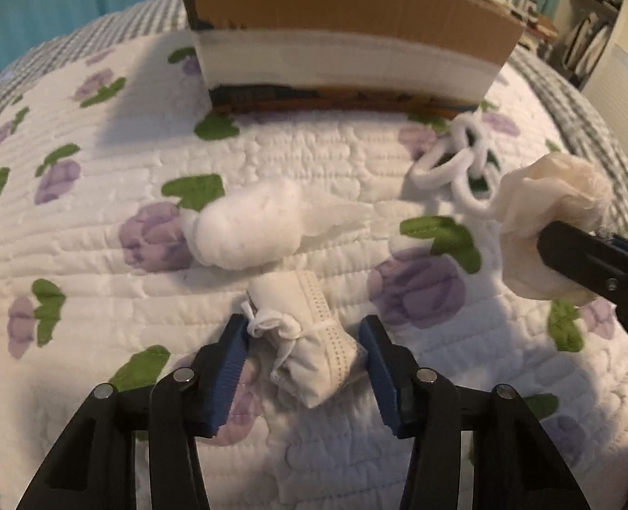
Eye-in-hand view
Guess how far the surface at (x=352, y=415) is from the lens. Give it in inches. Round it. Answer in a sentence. The distance between the lens and the surface at (x=352, y=415) is 4 in.
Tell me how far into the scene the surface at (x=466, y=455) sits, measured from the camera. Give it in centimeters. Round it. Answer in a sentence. Relative to the camera, the surface at (x=466, y=455) sits at a depth of 9 cm.
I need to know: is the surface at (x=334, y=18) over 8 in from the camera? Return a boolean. false
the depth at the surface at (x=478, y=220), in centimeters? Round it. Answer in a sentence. The surface at (x=478, y=220) appears at a camera distance of 14 cm.
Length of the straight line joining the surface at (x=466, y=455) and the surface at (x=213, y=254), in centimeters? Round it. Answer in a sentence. The segment joining the surface at (x=466, y=455) and the surface at (x=213, y=254) has a length of 15 cm.
